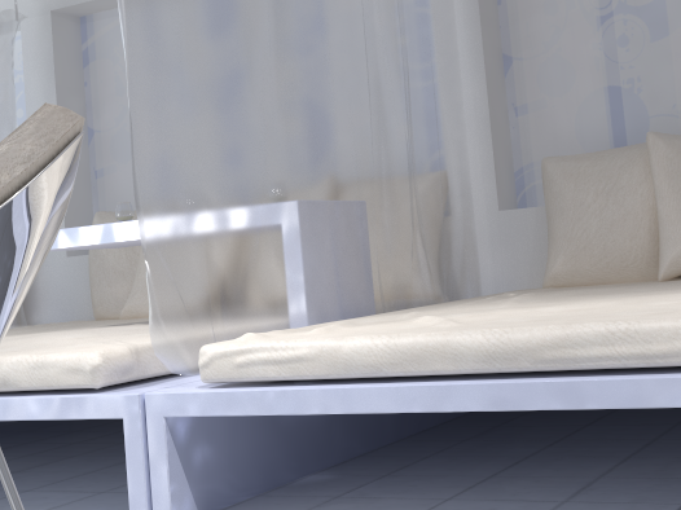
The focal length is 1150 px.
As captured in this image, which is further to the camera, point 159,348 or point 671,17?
point 671,17

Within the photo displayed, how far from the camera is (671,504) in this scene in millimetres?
2389

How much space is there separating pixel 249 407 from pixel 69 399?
51cm

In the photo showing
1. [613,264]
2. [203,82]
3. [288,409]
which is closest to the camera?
[288,409]

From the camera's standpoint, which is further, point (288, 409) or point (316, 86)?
point (316, 86)

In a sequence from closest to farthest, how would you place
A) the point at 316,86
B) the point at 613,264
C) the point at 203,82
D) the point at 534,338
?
the point at 534,338, the point at 203,82, the point at 316,86, the point at 613,264

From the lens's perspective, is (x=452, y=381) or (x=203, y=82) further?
(x=203, y=82)

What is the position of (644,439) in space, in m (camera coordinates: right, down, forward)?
(0.83, 0.51, 3.17)

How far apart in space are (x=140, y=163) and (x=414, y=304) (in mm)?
1438

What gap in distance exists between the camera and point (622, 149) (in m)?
4.08

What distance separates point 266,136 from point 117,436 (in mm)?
1576

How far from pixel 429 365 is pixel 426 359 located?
0.05ft

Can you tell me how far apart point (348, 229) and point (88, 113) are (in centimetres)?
254

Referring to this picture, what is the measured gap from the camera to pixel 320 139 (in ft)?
11.2

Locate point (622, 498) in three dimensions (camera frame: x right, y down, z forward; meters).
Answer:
(0.60, 0.52, 2.48)

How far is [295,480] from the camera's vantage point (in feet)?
10.0

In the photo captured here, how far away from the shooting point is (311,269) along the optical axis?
3.30m

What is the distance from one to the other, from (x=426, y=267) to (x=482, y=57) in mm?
953

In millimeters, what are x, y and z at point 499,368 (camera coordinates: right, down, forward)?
(309, 219, 2245)

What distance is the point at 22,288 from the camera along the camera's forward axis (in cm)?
136

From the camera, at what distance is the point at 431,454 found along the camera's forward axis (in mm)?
3254

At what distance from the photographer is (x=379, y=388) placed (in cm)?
235

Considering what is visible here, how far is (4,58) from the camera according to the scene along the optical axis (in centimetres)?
533
